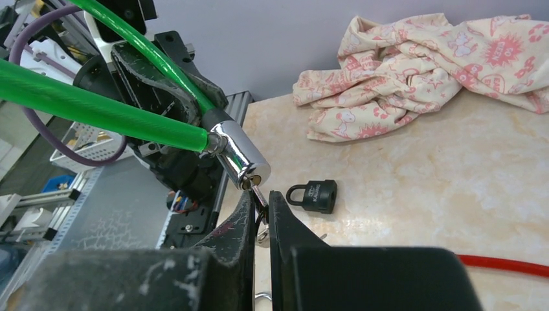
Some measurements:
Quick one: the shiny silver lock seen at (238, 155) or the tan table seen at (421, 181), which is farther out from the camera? tan table
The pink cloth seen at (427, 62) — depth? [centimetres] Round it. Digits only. 48
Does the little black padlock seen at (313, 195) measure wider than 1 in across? yes
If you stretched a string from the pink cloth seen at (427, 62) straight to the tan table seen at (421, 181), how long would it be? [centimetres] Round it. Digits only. 21
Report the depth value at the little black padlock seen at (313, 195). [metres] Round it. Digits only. 0.47
